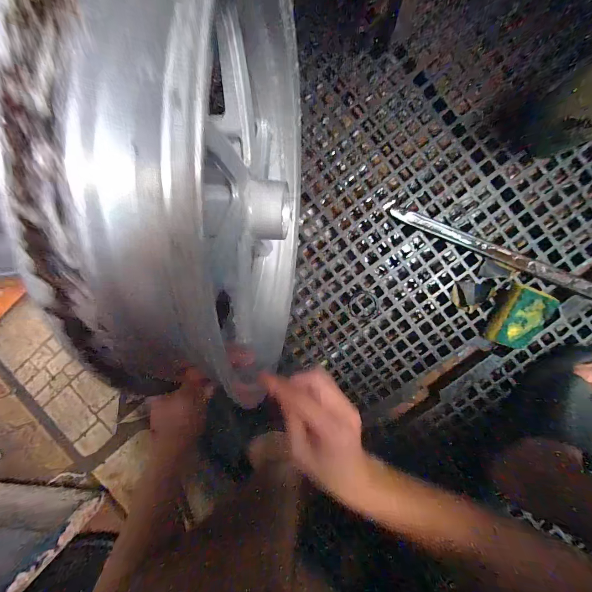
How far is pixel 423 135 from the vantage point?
1.526 feet

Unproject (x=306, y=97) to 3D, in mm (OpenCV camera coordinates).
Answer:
(17, -322, 469)

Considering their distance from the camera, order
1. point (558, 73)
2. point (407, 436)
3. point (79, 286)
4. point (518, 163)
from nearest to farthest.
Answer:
1. point (79, 286)
2. point (558, 73)
3. point (518, 163)
4. point (407, 436)

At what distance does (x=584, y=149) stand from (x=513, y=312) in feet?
0.851

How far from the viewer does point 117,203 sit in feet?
0.484

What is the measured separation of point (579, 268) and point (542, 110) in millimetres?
245

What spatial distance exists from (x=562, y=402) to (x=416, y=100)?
1.701 ft

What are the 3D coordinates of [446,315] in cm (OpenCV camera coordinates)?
(25.2, 3.2, 48.5)

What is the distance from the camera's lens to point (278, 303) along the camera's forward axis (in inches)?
17.47

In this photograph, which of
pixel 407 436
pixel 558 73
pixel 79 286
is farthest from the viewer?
pixel 407 436

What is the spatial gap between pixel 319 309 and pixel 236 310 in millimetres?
210

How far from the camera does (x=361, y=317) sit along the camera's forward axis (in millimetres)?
504

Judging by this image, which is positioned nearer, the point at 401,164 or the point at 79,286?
the point at 79,286

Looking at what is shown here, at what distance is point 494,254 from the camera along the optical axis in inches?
18.23

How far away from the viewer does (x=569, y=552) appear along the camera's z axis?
355mm

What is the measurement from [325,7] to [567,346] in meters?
0.643

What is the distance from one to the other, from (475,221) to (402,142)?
6.83 inches

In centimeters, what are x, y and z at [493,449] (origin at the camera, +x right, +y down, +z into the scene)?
(31.5, 24.5, 46.2)

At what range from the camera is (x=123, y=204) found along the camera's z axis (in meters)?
0.149

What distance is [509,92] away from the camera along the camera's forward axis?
0.416 meters

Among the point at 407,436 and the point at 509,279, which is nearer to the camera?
the point at 509,279

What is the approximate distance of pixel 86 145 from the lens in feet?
0.449
